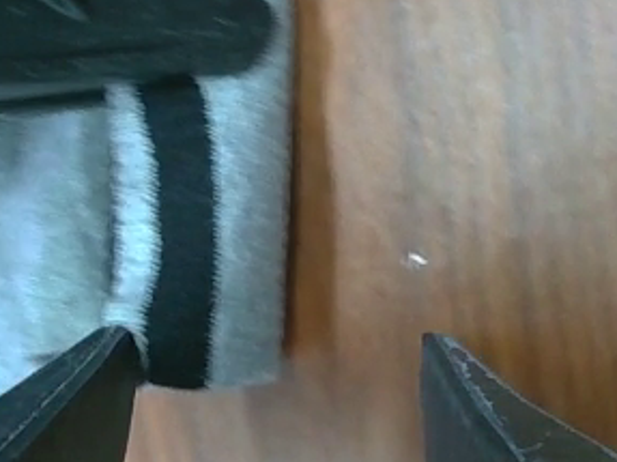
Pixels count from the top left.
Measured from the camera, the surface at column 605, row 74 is 0.148m away.
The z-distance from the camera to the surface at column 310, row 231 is 0.173m.
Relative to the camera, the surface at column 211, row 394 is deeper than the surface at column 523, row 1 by 0.031m.
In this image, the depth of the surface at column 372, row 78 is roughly 0.166m.
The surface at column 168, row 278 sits 0.147m from the camera.
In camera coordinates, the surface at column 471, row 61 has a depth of 0.158m.
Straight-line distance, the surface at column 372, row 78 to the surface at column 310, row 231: 0.034m.
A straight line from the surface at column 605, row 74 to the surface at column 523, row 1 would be 0.020m long.
